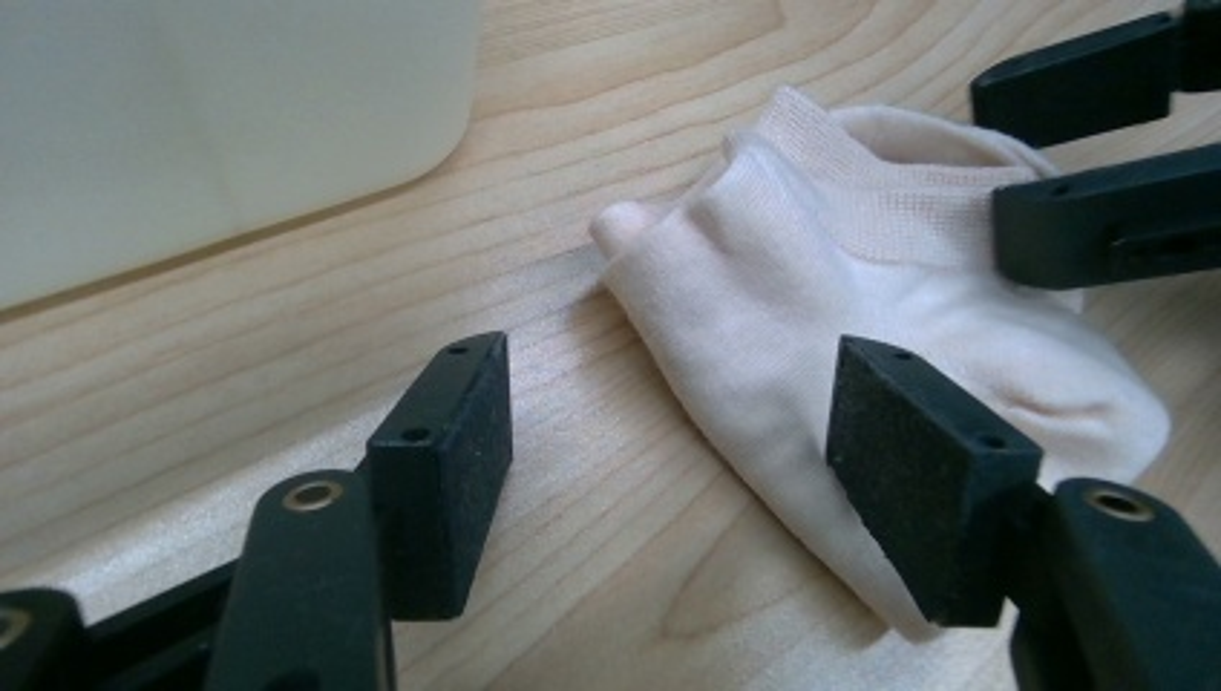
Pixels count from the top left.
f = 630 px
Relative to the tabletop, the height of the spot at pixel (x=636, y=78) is 0 millimeters.
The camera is 104 millimeters above the tabletop.
